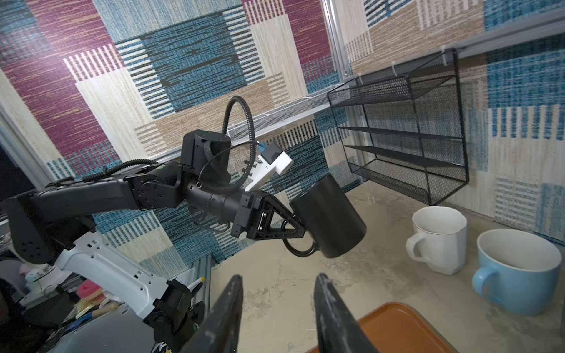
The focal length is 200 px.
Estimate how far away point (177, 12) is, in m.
0.60
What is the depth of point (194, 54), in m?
0.63
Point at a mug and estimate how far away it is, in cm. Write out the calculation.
Location: (332, 215)
Endpoints: (299, 196), (339, 256)
Size in pixels = √((339 − 299)² + (256 − 196)²) = 72 px
Real size ≈ 9.9 cm
Distance from the camera = focal length × real size ÷ size in pixels = 200 × 9.9 ÷ 72 = 27.5 cm
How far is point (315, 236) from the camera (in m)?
0.30
